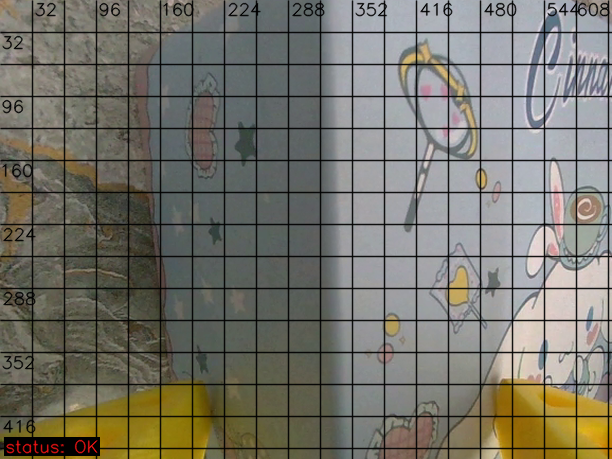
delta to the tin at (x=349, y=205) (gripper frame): Right 0.000m / up 0.053m / back 0.016m.
